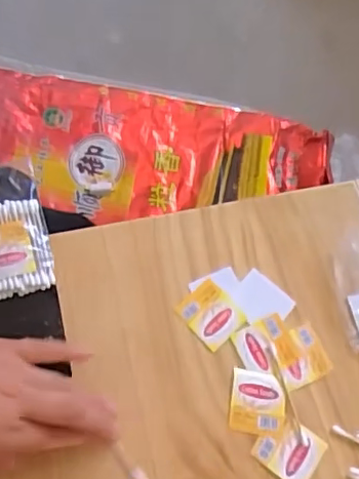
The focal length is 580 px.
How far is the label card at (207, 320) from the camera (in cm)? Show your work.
Endpoints: (189, 292), (231, 337)
True span ≈ 4.7 cm
Span in pixels = sqrt((231 - 189)^2 + (337 - 292)^2) = 62 px
Depth = focal length * true span / span in pixels = 580 * 4.7 / 62 = 44.0 cm
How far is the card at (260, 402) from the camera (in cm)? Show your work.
Endpoints: (256, 371), (256, 436)
True span ≈ 4.7 cm
Span in pixels = 436 - 371 = 65 px
Depth = focal length * true span / span in pixels = 580 * 4.7 / 65 = 41.9 cm
